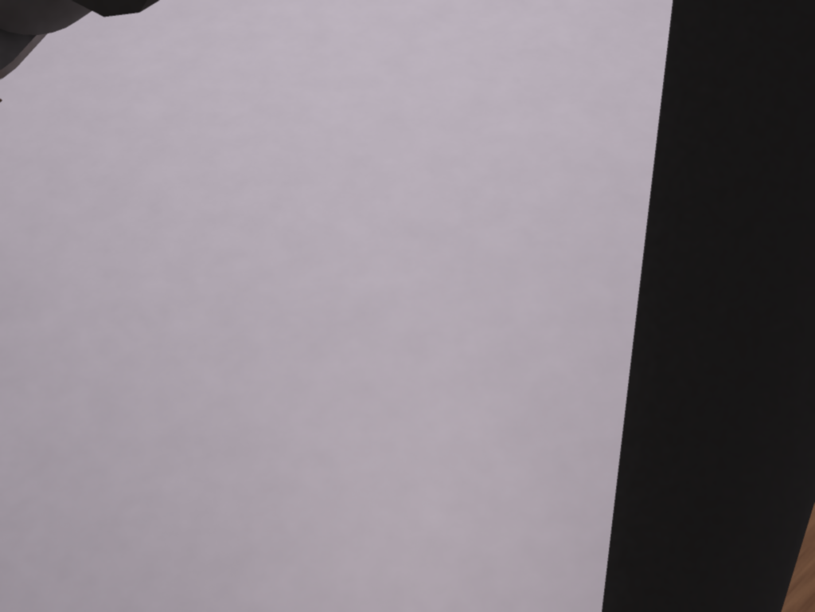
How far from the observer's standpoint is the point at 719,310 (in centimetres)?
30.6

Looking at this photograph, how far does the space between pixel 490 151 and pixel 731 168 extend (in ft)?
5.795

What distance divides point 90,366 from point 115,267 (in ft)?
0.636

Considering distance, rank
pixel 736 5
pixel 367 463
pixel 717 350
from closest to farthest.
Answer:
pixel 736 5, pixel 717 350, pixel 367 463

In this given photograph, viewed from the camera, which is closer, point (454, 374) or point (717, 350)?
point (717, 350)

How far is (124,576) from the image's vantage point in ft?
4.955

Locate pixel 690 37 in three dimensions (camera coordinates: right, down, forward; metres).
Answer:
(0.060, -0.056, 0.270)

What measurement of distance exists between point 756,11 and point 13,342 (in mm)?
1654

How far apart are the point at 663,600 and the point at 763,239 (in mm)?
155

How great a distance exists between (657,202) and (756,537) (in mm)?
115

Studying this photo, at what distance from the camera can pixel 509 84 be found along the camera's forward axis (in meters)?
2.148

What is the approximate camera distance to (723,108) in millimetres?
270

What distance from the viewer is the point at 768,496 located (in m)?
0.354

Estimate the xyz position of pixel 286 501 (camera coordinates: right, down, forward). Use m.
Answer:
(-0.148, 0.240, 1.575)

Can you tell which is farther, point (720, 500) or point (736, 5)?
point (720, 500)

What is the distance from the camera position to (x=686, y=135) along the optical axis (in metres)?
0.283

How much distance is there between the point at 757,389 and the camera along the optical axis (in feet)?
1.052

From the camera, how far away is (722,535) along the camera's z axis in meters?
0.366

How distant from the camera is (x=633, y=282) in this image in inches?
71.42

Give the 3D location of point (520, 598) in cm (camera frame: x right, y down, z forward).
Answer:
(13.0, 33.5, 146.8)

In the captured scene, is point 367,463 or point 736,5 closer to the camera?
point 736,5

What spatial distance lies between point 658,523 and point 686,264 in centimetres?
10.3

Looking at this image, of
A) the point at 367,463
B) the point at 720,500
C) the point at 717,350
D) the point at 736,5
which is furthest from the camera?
the point at 367,463
